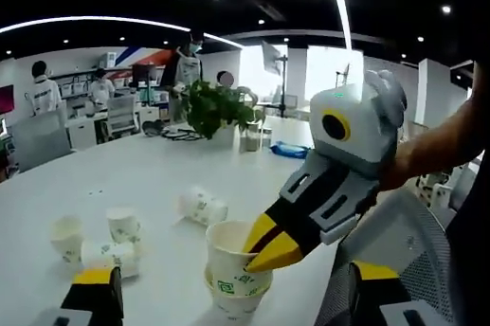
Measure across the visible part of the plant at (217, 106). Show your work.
Real size: about 31.0 cm
Endpoints: (187, 123), (247, 90)
Apparent size = sqrt((247 - 187)^2 + (123 - 90)^2) = 68 px
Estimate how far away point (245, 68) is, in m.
5.683
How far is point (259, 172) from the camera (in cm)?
66.8
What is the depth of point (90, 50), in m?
3.507
